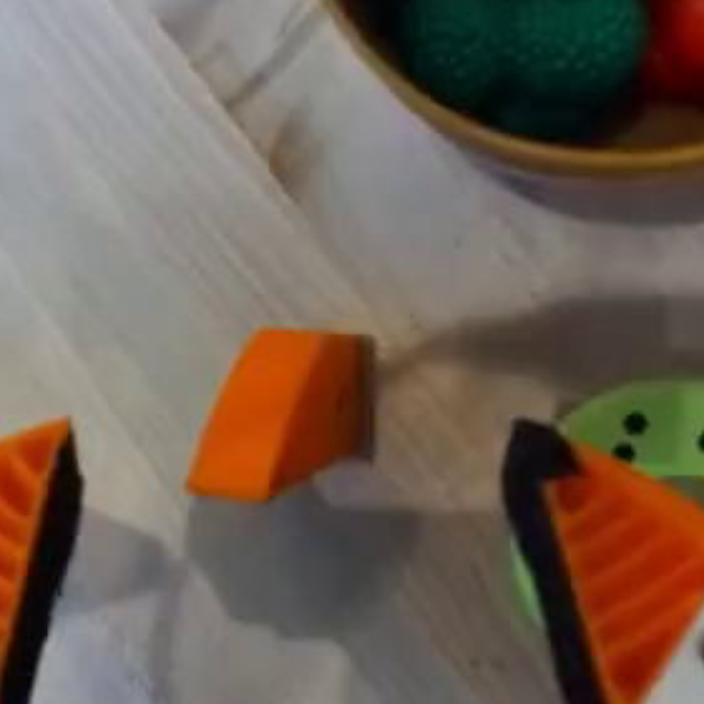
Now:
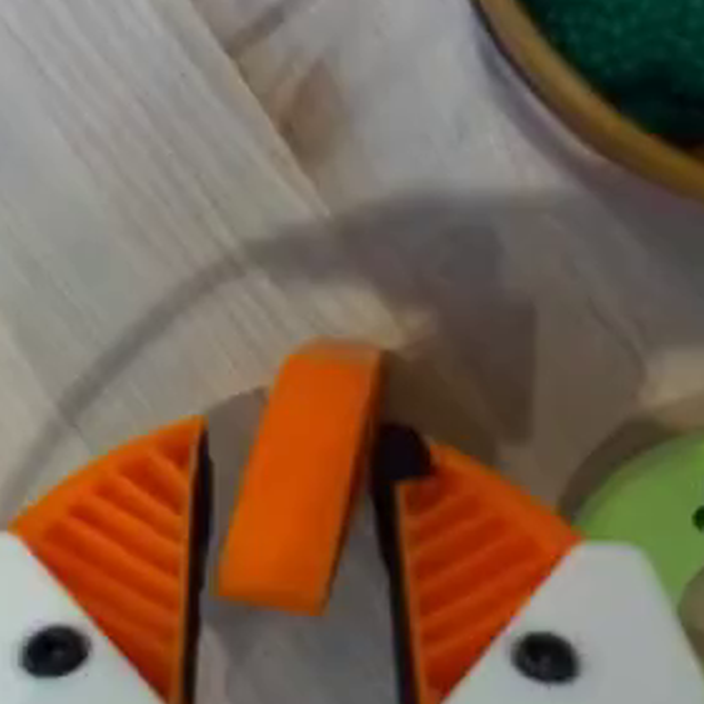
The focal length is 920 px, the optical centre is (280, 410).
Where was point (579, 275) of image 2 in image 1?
[514, 262]
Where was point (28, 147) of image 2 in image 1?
[79, 195]
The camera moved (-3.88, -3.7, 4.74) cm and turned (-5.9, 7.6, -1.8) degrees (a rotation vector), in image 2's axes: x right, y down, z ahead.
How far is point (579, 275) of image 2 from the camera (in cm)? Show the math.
In image 1: (514, 262)
Lens distortion: small
Without the rotation = (514, 262) rotated by (5.9, -7.6, 1.8) degrees = (397, 173)
Disparity in x = 397 - 579 = -182 px
Pixels from centre = 397 - 280 = 117 px
Depth = (focal length × move right - pixels from centre × move ahead) / disparity = (920 × (-3.88) - 117 × 4.74) / (-182) = (-3569.6 - 554.58) / (-182) = -4124.18 / (-182) = 22.7 cm
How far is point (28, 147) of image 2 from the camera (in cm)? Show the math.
In image 1: (79, 195)
Lens distortion: small
Without the rotation = (79, 195) rotated by (5.9, -7.6, 1.8) degrees = (-53, 73)
Disparity in x = -53 - 28 = -81 px
Pixels from centre = -53 - 280 = -333 px
Depth = (focal length × move right - pixels from centre × move ahead) / disparity = (920 × (-3.88) - (-333) × 4.74) / (-81) = (-3569.6 - (-1578.42)) / (-81) = -1991.18 / (-81) = 24.6 cm
